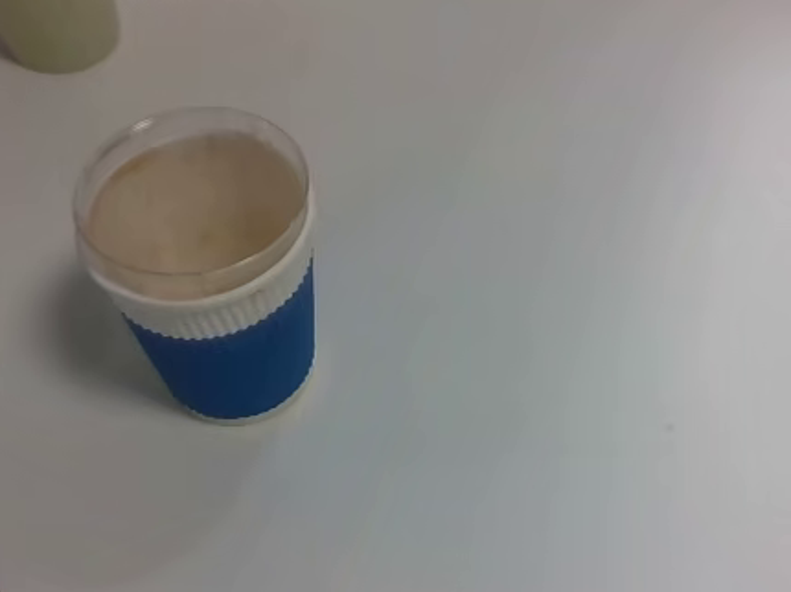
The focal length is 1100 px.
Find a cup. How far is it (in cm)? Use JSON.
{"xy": [227, 333], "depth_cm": 34.4}
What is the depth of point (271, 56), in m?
0.528
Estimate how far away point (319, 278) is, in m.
0.442
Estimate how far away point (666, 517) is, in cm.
37.4
